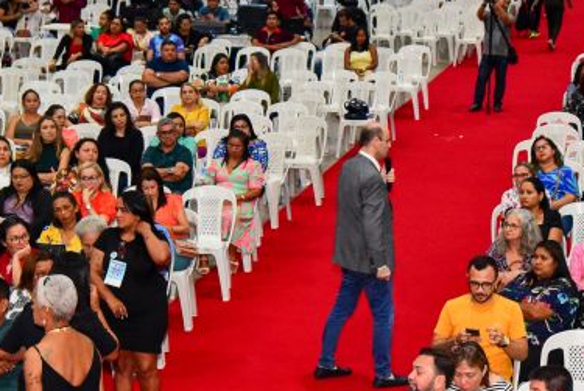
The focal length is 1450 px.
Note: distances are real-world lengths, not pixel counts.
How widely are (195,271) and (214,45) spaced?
5.15 m

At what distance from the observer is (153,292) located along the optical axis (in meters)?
6.87

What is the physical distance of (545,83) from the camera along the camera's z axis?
15.2m

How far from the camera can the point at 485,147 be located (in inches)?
497

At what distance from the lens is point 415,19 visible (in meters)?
16.5

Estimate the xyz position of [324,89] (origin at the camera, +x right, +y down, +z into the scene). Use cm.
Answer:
(28, -91, 1250)

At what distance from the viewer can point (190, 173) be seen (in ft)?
31.4

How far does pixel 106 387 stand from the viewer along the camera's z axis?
25.4ft

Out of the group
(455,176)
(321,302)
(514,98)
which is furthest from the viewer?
(514,98)

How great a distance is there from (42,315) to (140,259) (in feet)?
6.17

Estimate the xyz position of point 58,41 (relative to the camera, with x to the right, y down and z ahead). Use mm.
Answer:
(-2244, -1484, 14156)

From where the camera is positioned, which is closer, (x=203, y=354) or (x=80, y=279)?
(x=80, y=279)

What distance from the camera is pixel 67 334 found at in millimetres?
4953

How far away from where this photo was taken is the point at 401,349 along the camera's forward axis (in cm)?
817

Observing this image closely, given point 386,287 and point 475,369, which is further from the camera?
point 386,287

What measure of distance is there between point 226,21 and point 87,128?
584 cm

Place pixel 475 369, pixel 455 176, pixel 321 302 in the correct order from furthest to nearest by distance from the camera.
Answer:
pixel 455 176 > pixel 321 302 > pixel 475 369

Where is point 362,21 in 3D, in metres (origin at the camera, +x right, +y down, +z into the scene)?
(0.69, -1.72, 14.31)

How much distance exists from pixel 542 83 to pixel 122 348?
9.20 metres

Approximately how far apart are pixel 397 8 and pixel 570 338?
35.0ft

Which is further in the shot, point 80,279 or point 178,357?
point 178,357

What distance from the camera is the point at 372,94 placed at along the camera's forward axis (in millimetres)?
12698

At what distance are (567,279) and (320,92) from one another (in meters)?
5.39
